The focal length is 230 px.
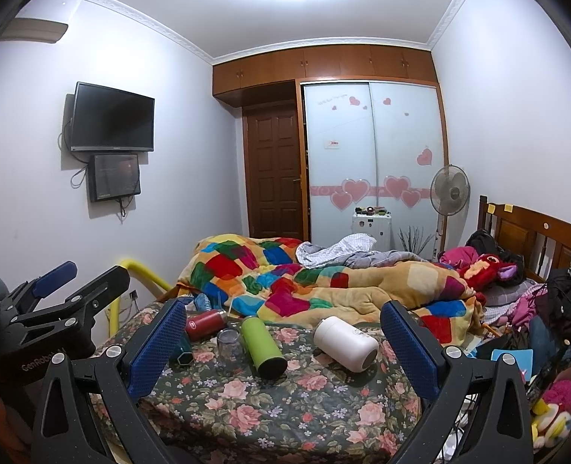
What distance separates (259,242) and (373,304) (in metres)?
0.900

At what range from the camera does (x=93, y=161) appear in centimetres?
98.1

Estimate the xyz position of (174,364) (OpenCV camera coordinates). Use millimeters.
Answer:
(-273, 327, 457)

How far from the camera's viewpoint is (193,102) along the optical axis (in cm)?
202.4

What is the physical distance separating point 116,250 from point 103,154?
647mm

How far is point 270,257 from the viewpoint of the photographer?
128.6 cm

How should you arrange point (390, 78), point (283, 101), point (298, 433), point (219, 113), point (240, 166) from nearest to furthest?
point (298, 433) → point (390, 78) → point (219, 113) → point (283, 101) → point (240, 166)

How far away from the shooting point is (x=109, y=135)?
3.451ft

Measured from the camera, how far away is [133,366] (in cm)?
6.2

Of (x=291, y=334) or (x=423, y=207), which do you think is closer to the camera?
(x=291, y=334)

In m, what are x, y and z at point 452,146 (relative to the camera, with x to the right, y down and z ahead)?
(1.697, -0.879, 1.786)

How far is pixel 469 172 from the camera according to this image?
59.41 inches

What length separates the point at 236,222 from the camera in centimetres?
315.0

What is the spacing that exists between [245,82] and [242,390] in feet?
9.118

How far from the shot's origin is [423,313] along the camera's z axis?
66.9 cm

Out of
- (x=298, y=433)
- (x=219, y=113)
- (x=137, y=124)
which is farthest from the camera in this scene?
(x=219, y=113)

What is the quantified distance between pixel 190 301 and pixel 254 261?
15.92 inches

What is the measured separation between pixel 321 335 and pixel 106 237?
144.0 centimetres

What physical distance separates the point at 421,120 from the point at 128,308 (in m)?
3.117

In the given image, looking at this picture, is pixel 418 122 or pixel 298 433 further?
pixel 418 122

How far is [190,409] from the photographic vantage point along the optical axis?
1.090ft

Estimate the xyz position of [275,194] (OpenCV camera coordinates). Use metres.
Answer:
(-0.129, -0.512, 3.128)

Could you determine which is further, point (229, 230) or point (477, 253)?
point (229, 230)
